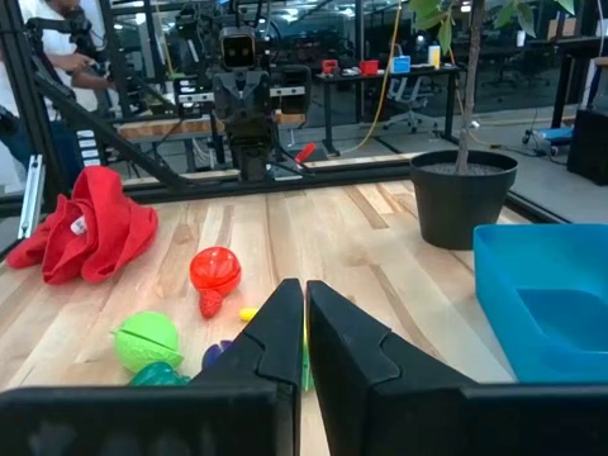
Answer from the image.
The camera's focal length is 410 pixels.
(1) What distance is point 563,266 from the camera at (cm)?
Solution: About 41.0 centimetres.
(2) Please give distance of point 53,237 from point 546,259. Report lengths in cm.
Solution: Roughly 52.7 centimetres in a straight line.
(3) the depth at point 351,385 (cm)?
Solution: 7.0 centimetres, roughly.
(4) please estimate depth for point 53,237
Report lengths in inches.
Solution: The camera is 18.1 inches from point 53,237.
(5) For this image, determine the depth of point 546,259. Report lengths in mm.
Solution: Around 410 millimetres.
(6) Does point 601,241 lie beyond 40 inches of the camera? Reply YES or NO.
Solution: NO
